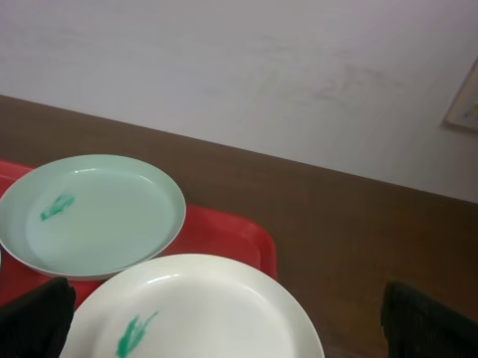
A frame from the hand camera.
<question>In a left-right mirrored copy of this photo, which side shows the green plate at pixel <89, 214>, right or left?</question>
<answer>right</answer>
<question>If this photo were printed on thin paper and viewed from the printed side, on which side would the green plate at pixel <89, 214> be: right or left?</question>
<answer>left</answer>
